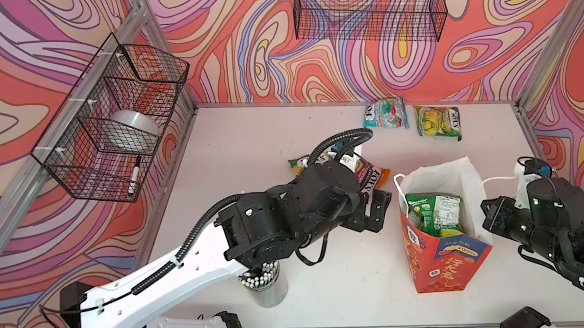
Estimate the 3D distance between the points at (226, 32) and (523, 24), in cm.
90.9
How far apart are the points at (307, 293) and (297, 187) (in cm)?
49.6
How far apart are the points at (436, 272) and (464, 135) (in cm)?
53.6
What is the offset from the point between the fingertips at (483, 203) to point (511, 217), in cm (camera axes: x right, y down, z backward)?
0.2, 0.4, 11.0
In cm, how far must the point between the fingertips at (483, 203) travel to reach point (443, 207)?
11.7
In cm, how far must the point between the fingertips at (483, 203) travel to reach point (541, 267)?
18.4
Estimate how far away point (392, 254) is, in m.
0.893
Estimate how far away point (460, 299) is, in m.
0.829
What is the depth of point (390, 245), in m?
0.906
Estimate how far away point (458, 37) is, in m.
1.090
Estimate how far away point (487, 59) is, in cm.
115.6
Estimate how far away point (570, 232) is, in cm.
47.0
